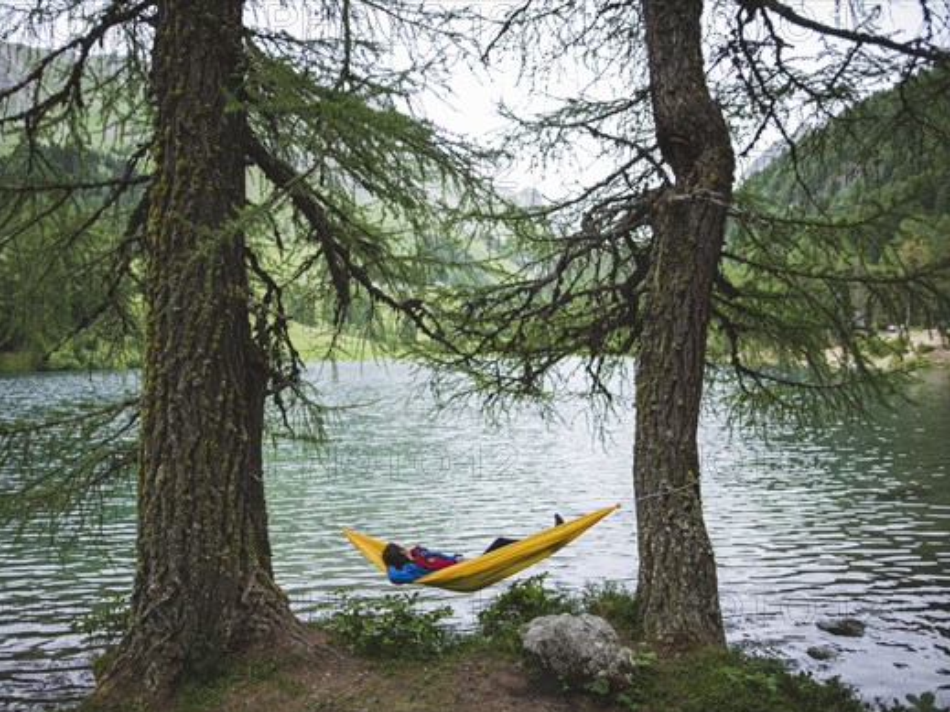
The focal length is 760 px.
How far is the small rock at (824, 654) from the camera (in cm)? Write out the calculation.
Edge pixels: (805, 653), (838, 653)
Actual span ≈ 33.1 cm
Span in the image = 838 − 805 = 33 px
Distance from the camera = focal length × actual span ÷ span in the image = 760 × 33.1 ÷ 33 = 762.3 cm
